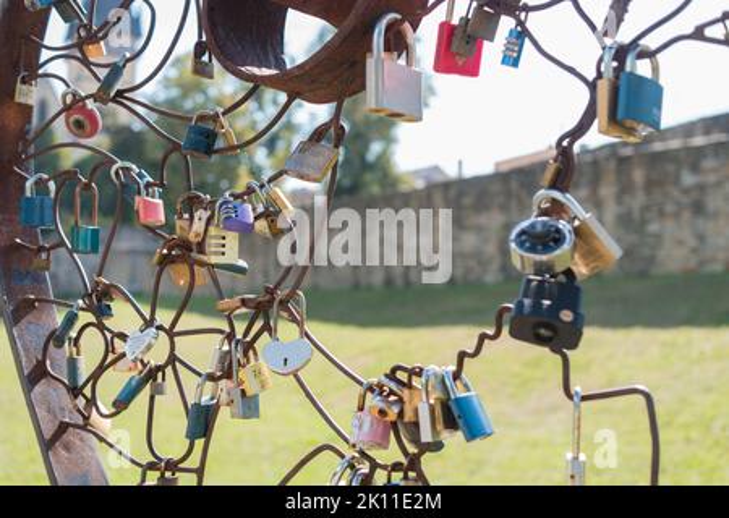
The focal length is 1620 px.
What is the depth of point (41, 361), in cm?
175.1
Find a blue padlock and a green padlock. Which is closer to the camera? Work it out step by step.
Blue padlock: at (640, 96), depth ~ 112.3 cm
Green padlock: at (86, 232), depth ~ 169.9 cm
Comparison: 112.3 < 169.9
Closer to the camera: blue padlock
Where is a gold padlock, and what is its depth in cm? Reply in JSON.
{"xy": [611, 102], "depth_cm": 113.2}
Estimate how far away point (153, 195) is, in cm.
160.4
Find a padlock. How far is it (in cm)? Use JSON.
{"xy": [394, 76], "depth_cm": 122.6}
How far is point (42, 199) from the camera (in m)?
1.752
